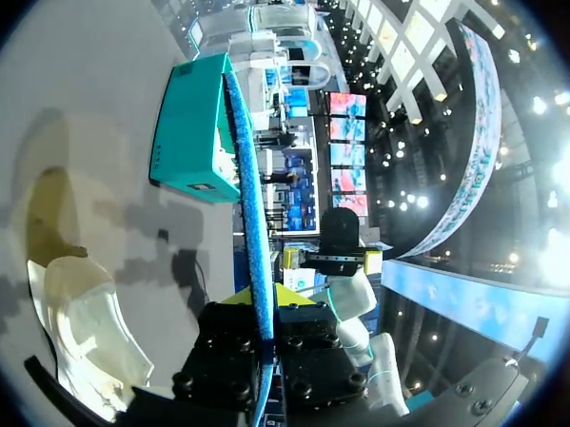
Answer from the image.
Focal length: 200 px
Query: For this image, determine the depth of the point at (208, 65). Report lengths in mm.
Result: Maybe 333 millimetres.
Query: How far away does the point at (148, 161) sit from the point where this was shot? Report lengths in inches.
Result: 12.3 inches from the camera.
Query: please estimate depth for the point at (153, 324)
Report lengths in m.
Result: Close to 0.284 metres.
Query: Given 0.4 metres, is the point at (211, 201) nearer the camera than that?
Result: nope
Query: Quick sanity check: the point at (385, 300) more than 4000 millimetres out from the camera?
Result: yep
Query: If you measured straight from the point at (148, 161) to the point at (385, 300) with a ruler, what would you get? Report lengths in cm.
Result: My estimate is 691.1 centimetres.
